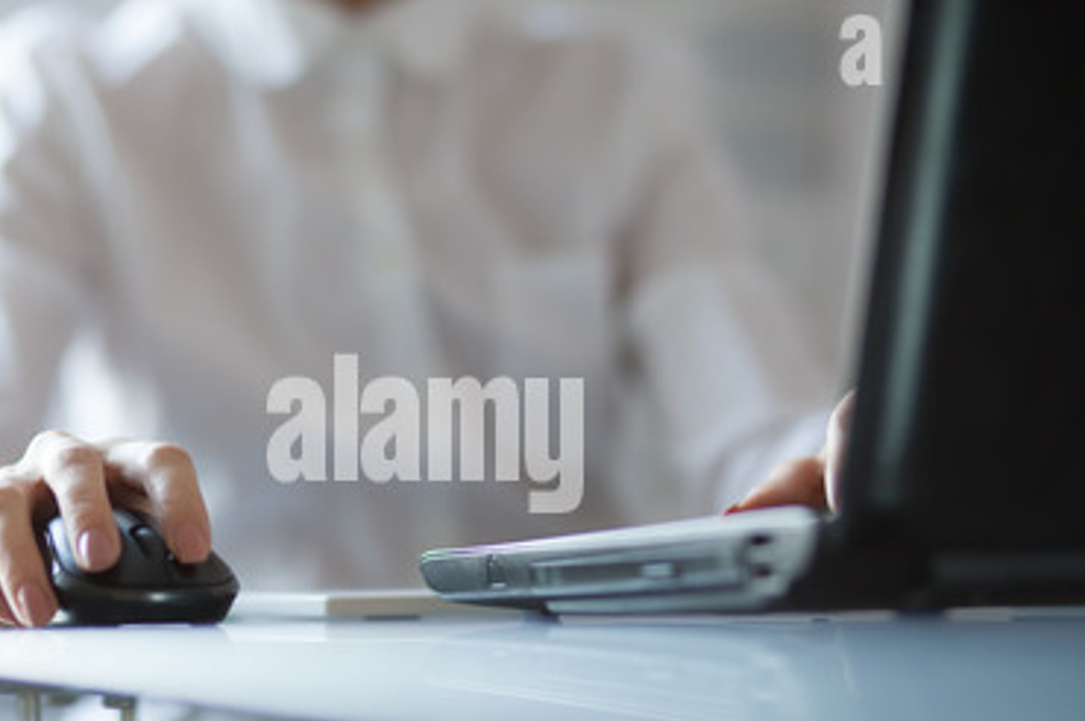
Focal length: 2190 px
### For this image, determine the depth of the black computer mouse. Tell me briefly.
Roughly 0.805 m.

